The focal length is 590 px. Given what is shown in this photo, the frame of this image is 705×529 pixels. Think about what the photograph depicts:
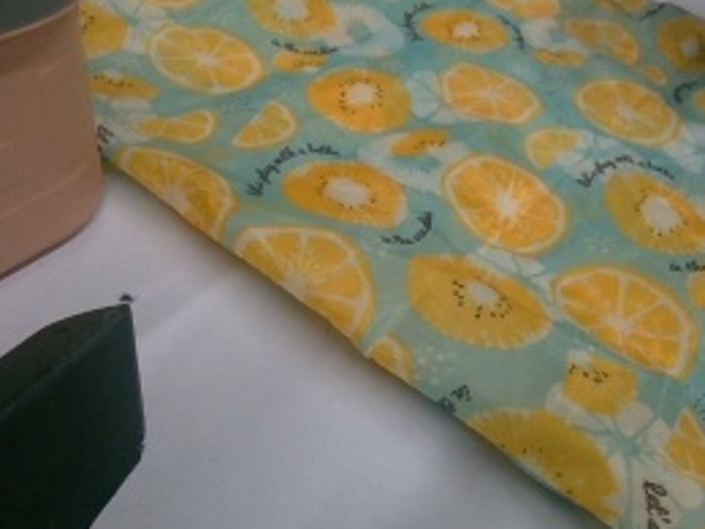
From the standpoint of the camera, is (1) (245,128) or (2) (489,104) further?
(2) (489,104)

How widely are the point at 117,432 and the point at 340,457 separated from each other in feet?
0.284

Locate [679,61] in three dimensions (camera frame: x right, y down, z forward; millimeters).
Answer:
(186, -116, 331)

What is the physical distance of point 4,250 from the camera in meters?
0.173

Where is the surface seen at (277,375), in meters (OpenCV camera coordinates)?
(-0.021, 0.032, 0.170)

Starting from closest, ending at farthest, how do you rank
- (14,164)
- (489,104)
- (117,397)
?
1. (117,397)
2. (14,164)
3. (489,104)

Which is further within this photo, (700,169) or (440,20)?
(440,20)

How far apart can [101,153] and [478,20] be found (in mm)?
223

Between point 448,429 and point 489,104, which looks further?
point 489,104

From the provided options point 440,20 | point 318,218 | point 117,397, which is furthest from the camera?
point 440,20

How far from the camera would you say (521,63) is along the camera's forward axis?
1.005ft

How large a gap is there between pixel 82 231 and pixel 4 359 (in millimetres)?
135

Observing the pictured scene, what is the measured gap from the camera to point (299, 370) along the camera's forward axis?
0.172m

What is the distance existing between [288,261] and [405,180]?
2.73 inches

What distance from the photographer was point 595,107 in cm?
28.7

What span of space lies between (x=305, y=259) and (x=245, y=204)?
3.2 centimetres

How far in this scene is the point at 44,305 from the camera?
17.6cm

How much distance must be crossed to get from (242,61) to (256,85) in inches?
0.73

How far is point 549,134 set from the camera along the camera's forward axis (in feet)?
0.872

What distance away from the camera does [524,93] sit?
28.8 cm

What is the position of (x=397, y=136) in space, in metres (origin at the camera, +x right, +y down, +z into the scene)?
(0.019, -0.053, 0.249)

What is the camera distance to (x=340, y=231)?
188 millimetres

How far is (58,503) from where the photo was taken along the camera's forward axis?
0.221ft
